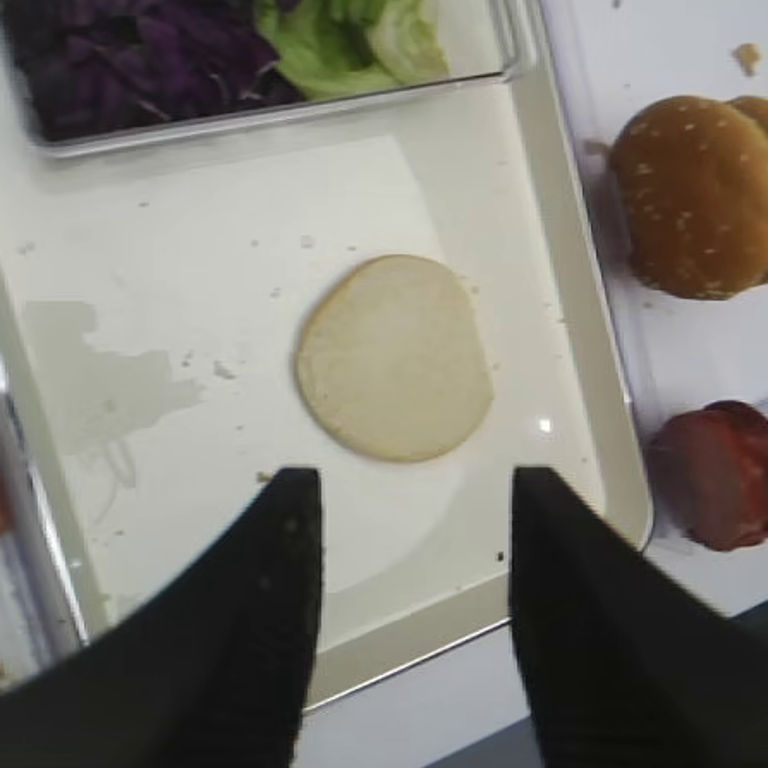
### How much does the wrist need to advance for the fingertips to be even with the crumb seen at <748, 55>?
37.0 cm

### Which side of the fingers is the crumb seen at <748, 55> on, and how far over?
18.2 cm right

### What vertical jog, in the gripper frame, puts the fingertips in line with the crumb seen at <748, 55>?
4.2 cm up

